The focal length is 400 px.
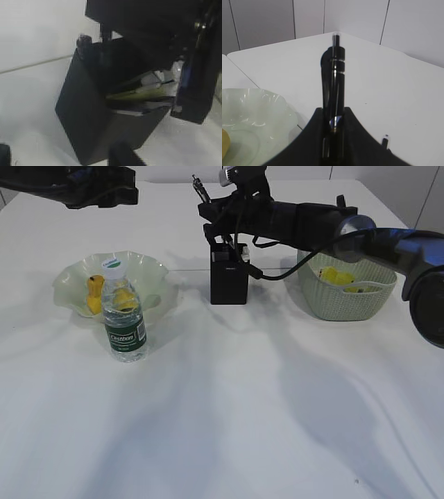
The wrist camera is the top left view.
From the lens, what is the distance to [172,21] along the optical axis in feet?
0.884

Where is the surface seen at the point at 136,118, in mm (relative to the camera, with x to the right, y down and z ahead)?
(22, 31, 361)

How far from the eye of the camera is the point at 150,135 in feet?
1.498

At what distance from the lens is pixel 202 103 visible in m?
0.253

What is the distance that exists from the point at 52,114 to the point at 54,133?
0.023 metres

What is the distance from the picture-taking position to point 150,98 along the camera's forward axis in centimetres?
36.8

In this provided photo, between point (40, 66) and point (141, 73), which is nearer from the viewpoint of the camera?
point (141, 73)

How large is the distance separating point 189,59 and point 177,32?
0.065 ft

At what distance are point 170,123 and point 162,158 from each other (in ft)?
0.159

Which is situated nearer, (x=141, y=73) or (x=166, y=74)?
(x=166, y=74)

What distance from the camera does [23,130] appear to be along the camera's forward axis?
0.412 metres

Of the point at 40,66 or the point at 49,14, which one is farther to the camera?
the point at 49,14

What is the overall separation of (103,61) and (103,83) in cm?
3.7

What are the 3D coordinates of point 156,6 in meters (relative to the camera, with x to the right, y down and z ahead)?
(0.030, -0.051, 0.274)

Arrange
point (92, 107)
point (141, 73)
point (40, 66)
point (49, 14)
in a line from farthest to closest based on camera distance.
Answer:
point (49, 14)
point (40, 66)
point (141, 73)
point (92, 107)

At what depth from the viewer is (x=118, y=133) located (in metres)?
0.370

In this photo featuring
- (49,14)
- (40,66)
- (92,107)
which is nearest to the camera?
(92,107)

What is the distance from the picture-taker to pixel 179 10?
26.8 cm

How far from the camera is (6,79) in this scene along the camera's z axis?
1.454 feet

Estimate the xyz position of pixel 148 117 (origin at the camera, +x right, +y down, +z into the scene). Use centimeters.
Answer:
(3.3, 3.1, 37.0)

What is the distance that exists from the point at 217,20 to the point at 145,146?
0.218 metres

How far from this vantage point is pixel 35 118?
424 millimetres

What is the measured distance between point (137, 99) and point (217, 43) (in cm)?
13.8
